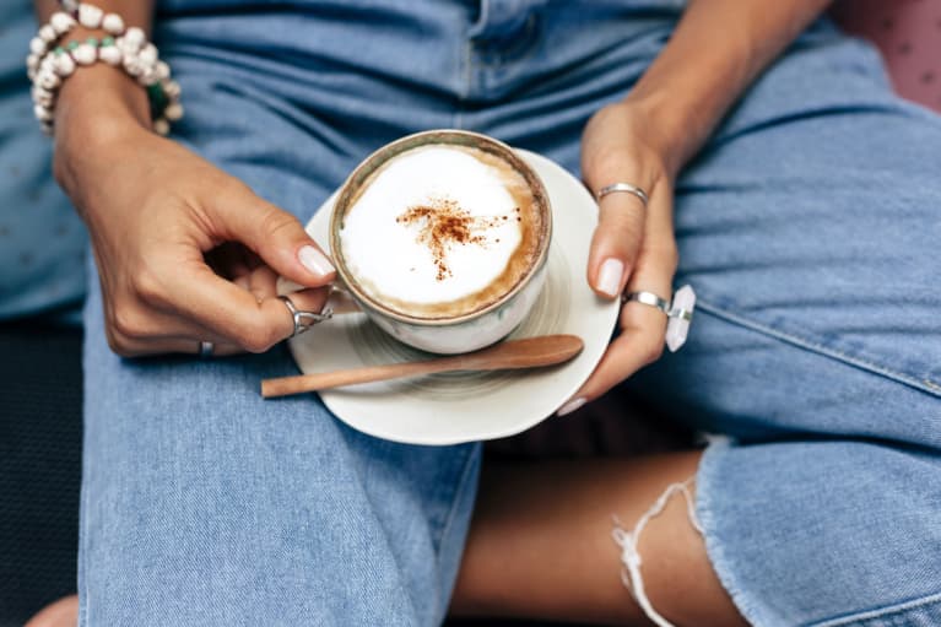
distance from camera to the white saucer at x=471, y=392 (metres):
0.51
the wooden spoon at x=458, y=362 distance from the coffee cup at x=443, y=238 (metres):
0.06
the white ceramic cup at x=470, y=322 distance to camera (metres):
0.47
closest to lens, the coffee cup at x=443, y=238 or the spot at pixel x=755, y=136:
coffee cup at x=443, y=238
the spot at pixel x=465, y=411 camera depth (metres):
0.50
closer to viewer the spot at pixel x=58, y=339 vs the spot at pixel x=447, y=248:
spot at pixel x=447, y=248
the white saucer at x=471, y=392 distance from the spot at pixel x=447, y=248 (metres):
0.07
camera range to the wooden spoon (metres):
0.50
